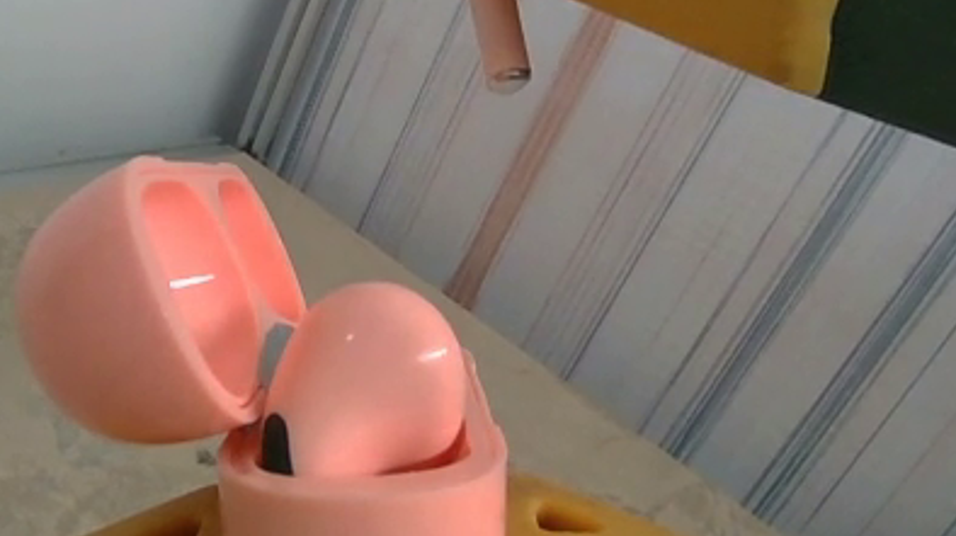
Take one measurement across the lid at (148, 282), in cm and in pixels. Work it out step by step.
Real size ~ 2.0 cm
Endpoints: (107, 174), (207, 434)
Apparent size = sqrt((207 - 107)**2 + (434 - 174)**2) = 279 px
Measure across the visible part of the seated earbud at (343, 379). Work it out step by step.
Real size ~ 1.4 cm
Endpoints: (272, 379), (464, 379)
Apparent size = 464 - 272 = 192 px
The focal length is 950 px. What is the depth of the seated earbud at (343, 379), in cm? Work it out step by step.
Distance from the camera = focal length * real size / apparent size = 950 * 1.4 / 192 = 6.9 cm
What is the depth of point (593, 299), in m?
0.799
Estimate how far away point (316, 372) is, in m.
0.069
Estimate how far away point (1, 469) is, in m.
0.450
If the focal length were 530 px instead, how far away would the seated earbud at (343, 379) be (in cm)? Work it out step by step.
Distance from the camera = focal length * real size / apparent size = 530 * 1.4 / 192 = 3.9 cm
